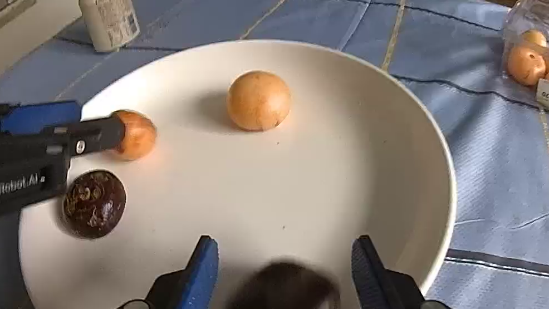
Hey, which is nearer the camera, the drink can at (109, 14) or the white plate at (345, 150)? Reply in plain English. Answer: Going with the white plate.
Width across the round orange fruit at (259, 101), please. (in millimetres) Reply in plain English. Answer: About 44 mm, judging by the image.
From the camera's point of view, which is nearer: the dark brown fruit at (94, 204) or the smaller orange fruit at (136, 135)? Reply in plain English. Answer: The dark brown fruit is nearer.
